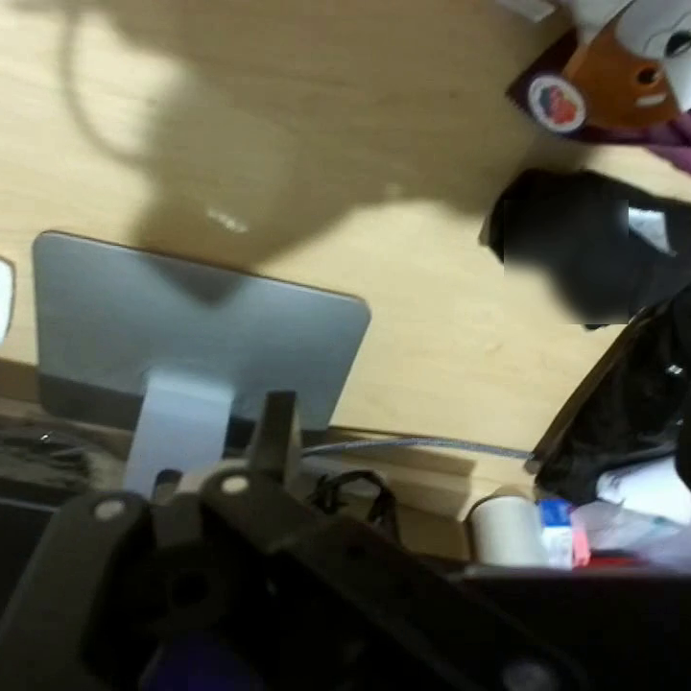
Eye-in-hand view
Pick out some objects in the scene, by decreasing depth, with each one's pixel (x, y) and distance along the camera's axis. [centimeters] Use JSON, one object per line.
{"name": "white cylindrical container", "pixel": [506, 530], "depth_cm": 68.6}
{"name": "gray metal monitor stand", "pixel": [173, 351], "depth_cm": 56.2}

